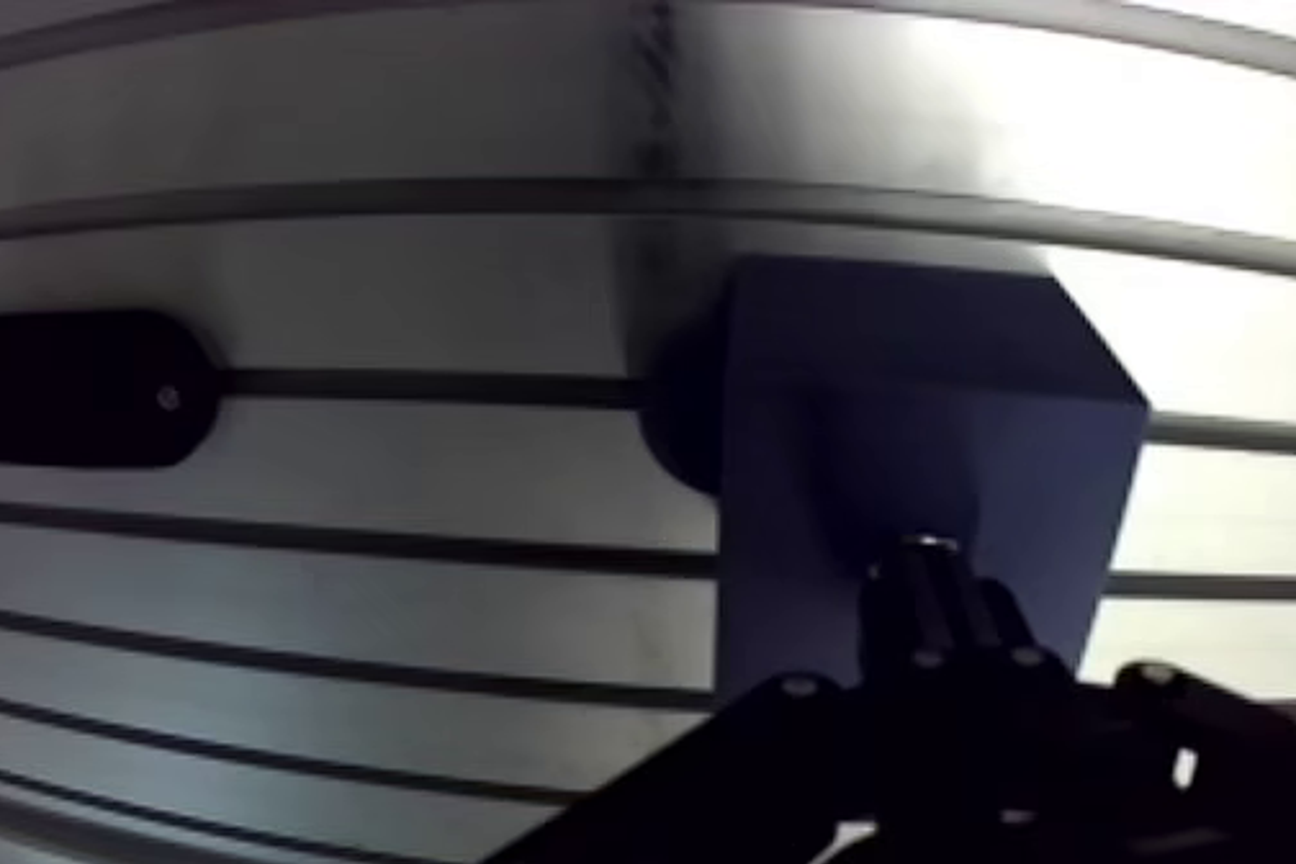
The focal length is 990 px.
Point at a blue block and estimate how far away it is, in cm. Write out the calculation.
Location: (932, 410)
Endpoints: (721, 476), (1127, 488)
Size in the image = √((1127 - 721)² + (488 - 476)²) = 406 px
Actual size ≈ 7.3 cm
Depth = focal length · actual size / size in the image = 990 · 7.3 / 406 = 17.8 cm
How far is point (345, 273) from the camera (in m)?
0.225
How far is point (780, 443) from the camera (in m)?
0.167
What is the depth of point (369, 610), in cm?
27.9
